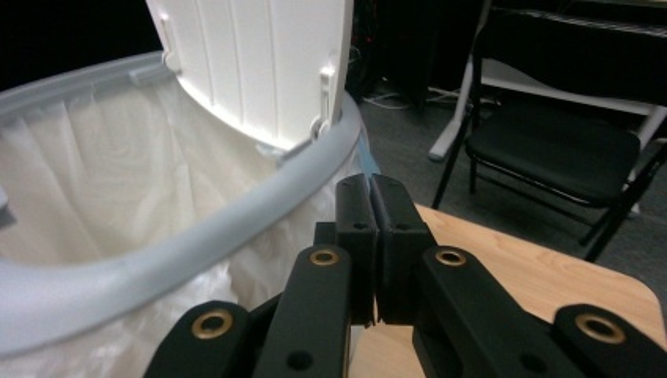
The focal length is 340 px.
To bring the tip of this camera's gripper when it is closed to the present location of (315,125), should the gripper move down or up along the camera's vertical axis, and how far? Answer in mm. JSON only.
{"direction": "up", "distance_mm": 37}

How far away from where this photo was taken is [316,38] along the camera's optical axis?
0.14 m

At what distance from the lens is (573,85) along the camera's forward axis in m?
0.70

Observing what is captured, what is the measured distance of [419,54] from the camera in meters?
1.66

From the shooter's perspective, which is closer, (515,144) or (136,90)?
(136,90)

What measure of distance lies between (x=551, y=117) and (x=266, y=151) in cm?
107.1

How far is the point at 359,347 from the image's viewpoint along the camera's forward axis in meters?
0.33

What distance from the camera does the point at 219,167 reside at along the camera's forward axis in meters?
0.31

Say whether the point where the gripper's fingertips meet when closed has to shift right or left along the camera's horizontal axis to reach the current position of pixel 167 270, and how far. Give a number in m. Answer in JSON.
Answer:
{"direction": "left", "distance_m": 0.060}

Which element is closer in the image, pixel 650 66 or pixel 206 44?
pixel 206 44

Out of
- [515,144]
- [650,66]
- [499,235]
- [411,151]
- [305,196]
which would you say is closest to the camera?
[305,196]

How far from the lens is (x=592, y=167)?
824 millimetres

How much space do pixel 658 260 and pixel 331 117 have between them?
5.005 ft

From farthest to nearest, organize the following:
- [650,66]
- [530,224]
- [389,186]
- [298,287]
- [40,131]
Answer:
[530,224] → [650,66] → [40,131] → [389,186] → [298,287]

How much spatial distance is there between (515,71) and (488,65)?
12.8cm

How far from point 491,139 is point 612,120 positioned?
41.59 inches

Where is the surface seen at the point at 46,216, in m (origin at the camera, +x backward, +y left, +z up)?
(-0.222, 0.187, -0.018)

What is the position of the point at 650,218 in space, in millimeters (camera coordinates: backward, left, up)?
(-1317, -1231, -114)

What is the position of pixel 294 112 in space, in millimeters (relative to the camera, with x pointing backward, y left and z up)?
(-179, 20, 40)

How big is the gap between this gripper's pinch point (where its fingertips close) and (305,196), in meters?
0.03

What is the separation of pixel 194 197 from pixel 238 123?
125mm

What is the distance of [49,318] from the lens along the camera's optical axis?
0.305 ft

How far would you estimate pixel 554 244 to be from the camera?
1200 mm

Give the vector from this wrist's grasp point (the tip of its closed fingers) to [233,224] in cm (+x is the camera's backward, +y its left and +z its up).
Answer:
(-0.5, 4.3, -0.6)

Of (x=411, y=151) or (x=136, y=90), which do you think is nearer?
(x=136, y=90)

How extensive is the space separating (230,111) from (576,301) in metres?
0.40

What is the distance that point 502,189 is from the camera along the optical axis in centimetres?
142.2
